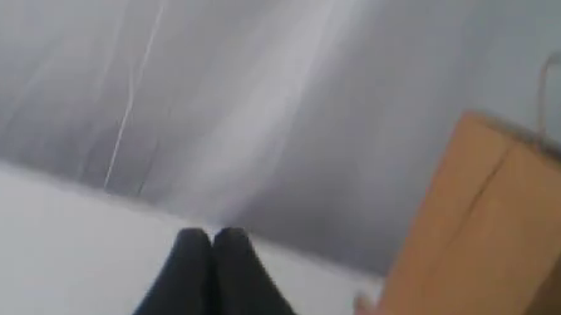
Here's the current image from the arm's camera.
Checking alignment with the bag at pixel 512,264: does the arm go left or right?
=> right
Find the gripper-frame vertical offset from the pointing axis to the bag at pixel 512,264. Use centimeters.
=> 13.6 down
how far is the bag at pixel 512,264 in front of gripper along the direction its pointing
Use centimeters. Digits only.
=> 20.2
